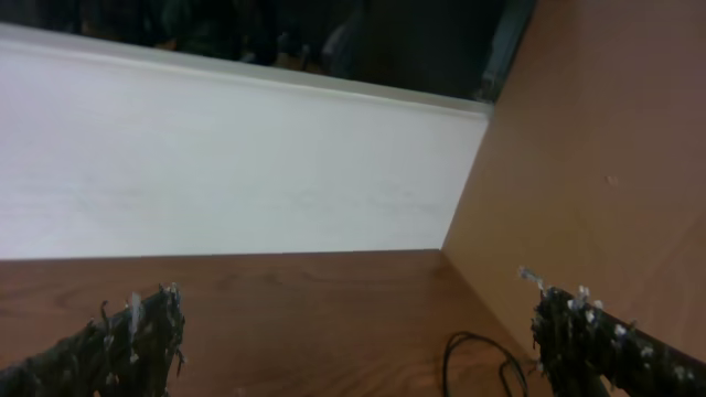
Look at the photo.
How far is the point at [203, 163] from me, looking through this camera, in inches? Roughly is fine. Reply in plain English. 25 inches, roughly.
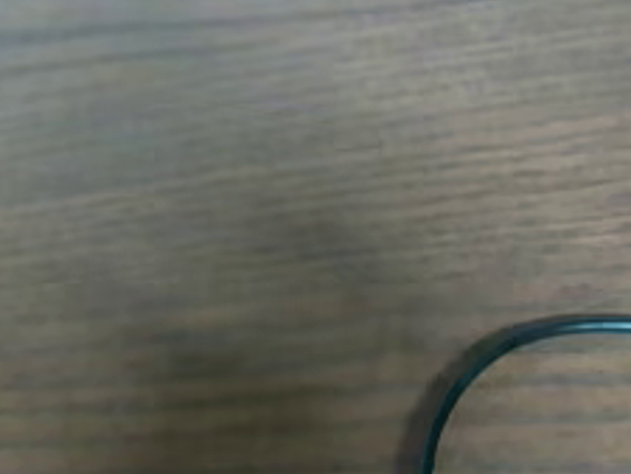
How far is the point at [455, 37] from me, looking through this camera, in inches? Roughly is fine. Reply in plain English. 13 inches, roughly.
